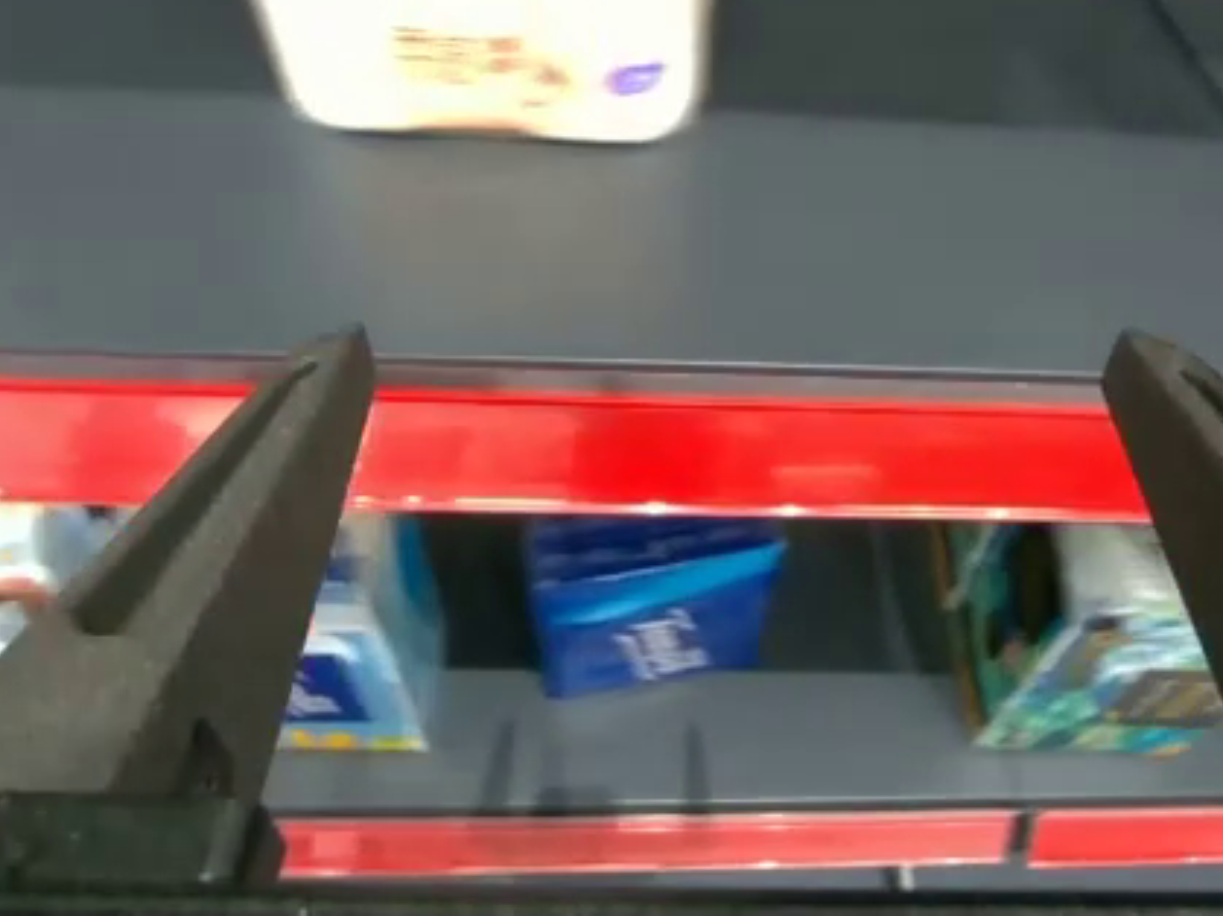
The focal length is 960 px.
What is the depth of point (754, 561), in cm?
55.9
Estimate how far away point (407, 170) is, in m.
0.349
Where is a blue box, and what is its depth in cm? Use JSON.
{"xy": [649, 584], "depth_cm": 55.3}
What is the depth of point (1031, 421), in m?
0.297
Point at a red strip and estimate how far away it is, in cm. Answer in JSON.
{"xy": [1221, 832], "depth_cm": 63.4}
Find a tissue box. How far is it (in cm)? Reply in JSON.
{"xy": [369, 663], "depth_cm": 53.0}
